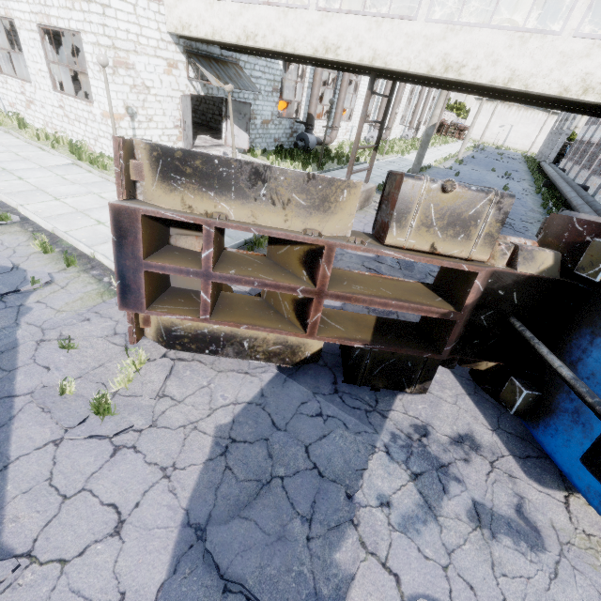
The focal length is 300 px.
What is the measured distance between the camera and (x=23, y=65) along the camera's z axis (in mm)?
21281

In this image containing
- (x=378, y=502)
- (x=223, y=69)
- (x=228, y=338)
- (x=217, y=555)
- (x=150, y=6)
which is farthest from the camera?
(x=223, y=69)

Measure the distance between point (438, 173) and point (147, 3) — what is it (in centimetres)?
2065

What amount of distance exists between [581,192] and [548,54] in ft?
59.0

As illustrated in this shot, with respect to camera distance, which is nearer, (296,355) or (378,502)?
(378,502)

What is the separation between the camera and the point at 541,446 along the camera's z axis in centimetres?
410

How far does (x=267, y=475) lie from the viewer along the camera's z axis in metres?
3.50

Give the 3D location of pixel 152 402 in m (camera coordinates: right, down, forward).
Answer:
(-1.97, 1.35, 3.99)

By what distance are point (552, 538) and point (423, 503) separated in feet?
4.92

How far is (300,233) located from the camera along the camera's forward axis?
3684 millimetres

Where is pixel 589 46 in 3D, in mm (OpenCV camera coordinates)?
(6070, -5339, 6316)

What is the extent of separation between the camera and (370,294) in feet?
13.1

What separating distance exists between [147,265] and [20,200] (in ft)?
24.1

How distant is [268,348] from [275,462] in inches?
60.3

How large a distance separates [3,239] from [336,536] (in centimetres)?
836

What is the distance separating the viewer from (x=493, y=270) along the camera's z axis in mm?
3857

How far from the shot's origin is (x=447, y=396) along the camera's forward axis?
495 cm

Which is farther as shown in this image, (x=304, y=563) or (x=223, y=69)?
(x=223, y=69)

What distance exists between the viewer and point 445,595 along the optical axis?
2.89 m

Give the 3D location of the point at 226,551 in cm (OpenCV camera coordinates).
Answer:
(-67, 229, 274)

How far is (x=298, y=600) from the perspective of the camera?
2.69 meters

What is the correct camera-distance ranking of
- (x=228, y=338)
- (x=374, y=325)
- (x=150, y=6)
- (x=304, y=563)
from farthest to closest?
1. (x=150, y=6)
2. (x=374, y=325)
3. (x=228, y=338)
4. (x=304, y=563)

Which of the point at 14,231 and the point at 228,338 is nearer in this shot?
the point at 228,338
